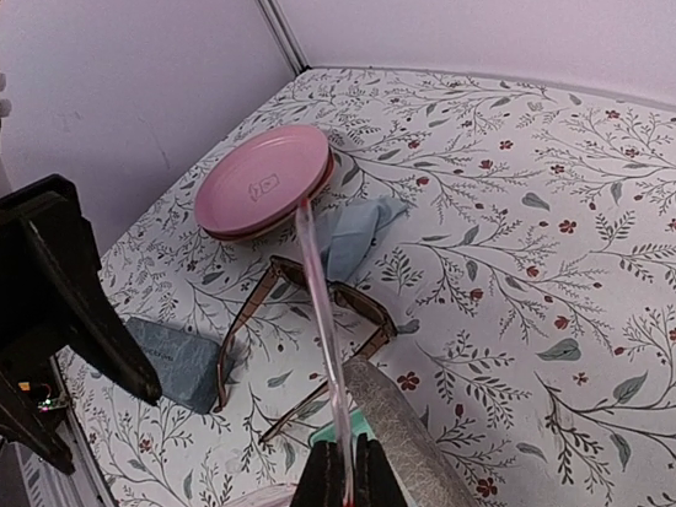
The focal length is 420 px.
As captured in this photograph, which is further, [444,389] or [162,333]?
[162,333]

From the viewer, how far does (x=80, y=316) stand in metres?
0.115

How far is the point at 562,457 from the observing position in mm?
231

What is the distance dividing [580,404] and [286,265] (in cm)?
27.7

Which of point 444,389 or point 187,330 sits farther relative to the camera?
point 187,330

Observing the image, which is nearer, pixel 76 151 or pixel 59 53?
pixel 59 53

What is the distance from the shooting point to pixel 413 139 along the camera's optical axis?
51.3cm

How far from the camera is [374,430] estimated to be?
21.7 cm

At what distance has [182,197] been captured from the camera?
65.6 cm

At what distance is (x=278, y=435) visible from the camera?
325 millimetres

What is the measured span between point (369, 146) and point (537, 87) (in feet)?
0.808

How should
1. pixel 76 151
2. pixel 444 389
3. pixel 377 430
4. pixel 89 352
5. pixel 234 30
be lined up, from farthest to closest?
pixel 234 30, pixel 76 151, pixel 444 389, pixel 377 430, pixel 89 352

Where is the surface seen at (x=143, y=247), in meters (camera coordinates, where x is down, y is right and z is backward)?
(-0.008, -0.303, -0.604)

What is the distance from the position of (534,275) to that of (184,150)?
2.210 ft

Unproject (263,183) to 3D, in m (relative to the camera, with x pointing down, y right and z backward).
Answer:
(-0.092, -0.098, -0.544)

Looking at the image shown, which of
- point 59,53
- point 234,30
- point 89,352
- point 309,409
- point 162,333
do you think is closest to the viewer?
point 89,352

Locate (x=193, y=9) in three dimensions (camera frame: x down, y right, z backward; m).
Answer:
(-0.463, -0.276, -0.671)

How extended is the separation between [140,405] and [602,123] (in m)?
0.610

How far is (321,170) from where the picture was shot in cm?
47.8

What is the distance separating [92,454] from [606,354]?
509 mm

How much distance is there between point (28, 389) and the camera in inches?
16.70

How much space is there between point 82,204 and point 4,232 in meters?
0.639

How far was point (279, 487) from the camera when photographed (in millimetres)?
294
